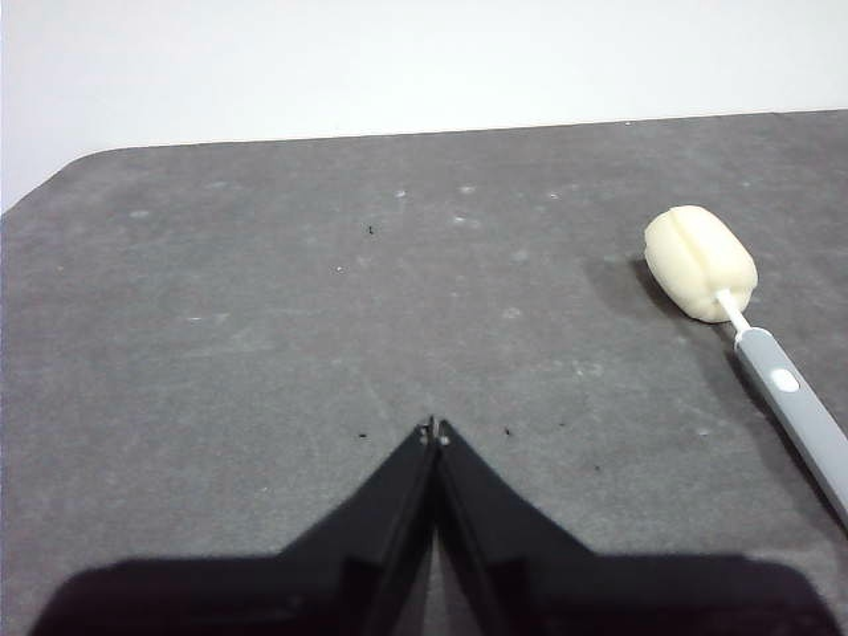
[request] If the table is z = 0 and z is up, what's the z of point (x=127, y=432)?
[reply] roughly 0.0 cm
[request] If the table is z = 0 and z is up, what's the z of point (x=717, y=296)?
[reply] roughly 2.4 cm
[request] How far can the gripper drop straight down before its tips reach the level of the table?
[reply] roughly 11.6 cm
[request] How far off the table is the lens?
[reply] roughly 21.1 cm
